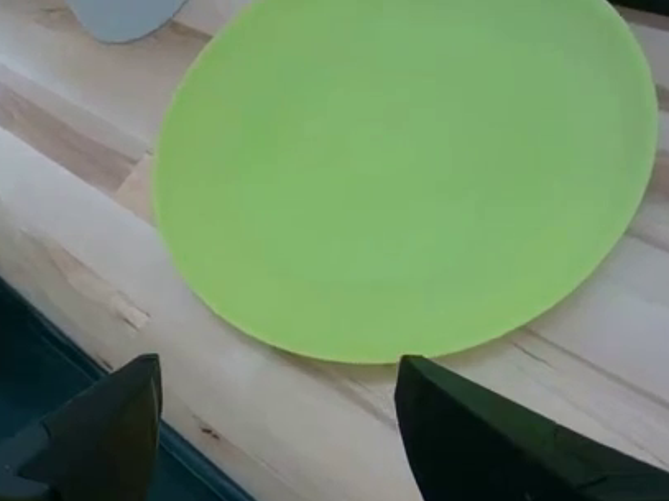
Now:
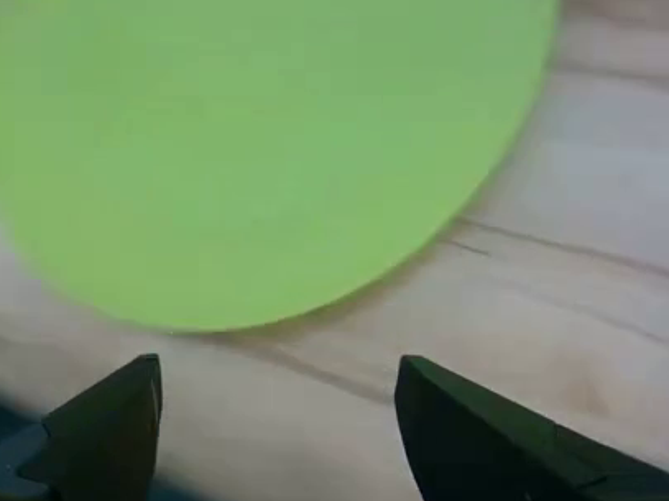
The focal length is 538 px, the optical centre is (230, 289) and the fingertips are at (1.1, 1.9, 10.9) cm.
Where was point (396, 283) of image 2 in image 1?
[464, 364]
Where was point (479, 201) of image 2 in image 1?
[547, 319]
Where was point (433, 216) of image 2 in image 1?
[508, 319]
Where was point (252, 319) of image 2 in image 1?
[334, 355]
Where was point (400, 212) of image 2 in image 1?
[481, 309]
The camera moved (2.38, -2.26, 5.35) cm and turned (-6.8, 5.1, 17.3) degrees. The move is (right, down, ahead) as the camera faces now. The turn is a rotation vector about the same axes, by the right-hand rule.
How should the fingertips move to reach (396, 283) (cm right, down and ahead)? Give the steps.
In image 1: (464, 364)
Lens distortion: small
With the camera's turn undone = (464, 364) rotated by (6.8, -5.1, -17.3) degrees = (411, 236)
Shift in y = 236 - 283 = -47 px
Pixels from centre = 236 - 289 = -53 px
Depth = (focal length × move down - pixels from centre × move ahead) / shift = (538 × (-2.26) - (-53) × 5.35) / (-47) = (-1215.88 - (-283.55)) / (-47) = -932.33 / (-47) = 19.8 cm
Right of the camera = (x - centre x) × depth / focal length = (396 - 230) × 19.8 / 538 = 6.1 cm
Down from the camera = (y - centre y) × depth / focal length = (283 - 289) × 19.8 / 538 = -0.2 cm
Offset = (right, down, depth) - fingertips = (6.1, -0.2, 19.8) - (1.1, 1.9, 10.9) = (5.0, -2.1, 8.9) cm
If I closed now, would that point be between the fingertips? no
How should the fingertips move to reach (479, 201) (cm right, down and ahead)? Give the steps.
In image 1: (547, 319)
Lens distortion: small
With the camera's turn undone = (547, 319) rotated by (6.8, -5.1, -17.3) degrees = (475, 171)
Shift in y = 171 - 201 = -30 px
Pixels from centre = 171 - 289 = -118 px
Depth = (focal length × move down - pixels from centre × move ahead) / shift = (538 × (-2.26) - (-118) × 5.35) / (-30) = (-1215.88 - (-631.3)) / (-30) = -584.58 / (-30) = 19.5 cm
Right of the camera = (x - centre x) × depth / focal length = (479 - 230) × 19.5 / 538 = 9.0 cm
Down from the camera = (y - centre y) × depth / focal length = (201 - 289) × 19.5 / 538 = -3.2 cm
Offset = (right, down, depth) - fingertips = (9.0, -3.2, 19.5) - (1.1, 1.9, 10.9) = (7.9, -5.1, 8.6) cm
If I closed now, would that point be between the fingertips? no
